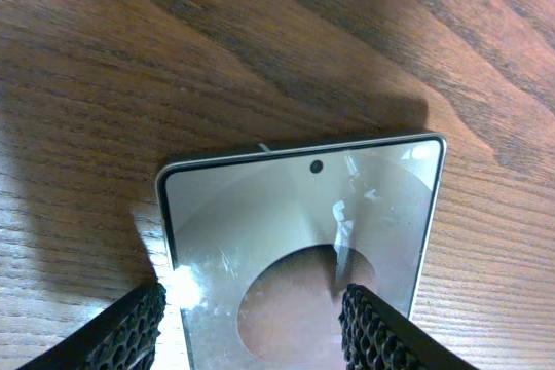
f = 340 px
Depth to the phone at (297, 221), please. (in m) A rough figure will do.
0.09m.
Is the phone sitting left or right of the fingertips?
Right.
